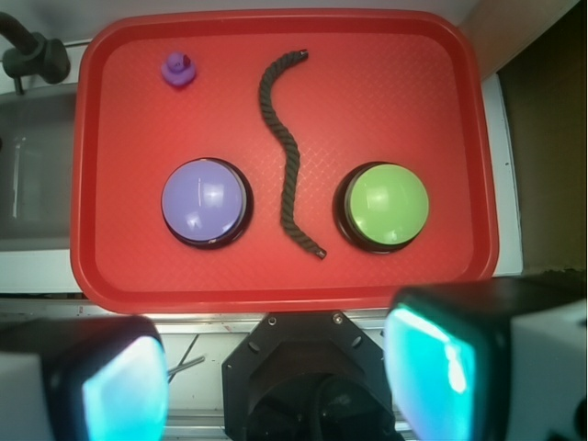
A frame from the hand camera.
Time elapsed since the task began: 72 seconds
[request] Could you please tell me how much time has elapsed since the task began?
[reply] 72 seconds
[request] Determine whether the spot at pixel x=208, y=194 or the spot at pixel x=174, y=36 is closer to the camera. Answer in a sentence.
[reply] The spot at pixel x=208, y=194 is the nearer one.
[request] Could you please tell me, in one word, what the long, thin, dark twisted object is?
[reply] Rope
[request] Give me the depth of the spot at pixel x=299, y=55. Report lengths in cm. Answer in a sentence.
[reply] I'd estimate 30.3 centimetres.
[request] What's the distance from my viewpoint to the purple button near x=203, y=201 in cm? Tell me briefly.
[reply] About 26.5 centimetres.
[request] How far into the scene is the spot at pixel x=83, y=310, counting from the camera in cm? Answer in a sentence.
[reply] The camera is 28.9 centimetres from the spot at pixel x=83, y=310.
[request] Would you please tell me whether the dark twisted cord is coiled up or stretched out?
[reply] Stretched out, slightly wavy
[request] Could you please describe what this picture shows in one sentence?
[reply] A red tray holds a purple domed button, a green domed button, a dark twisted rope and a small purple toy-like object, with parts of a gripper visible at the bottom.
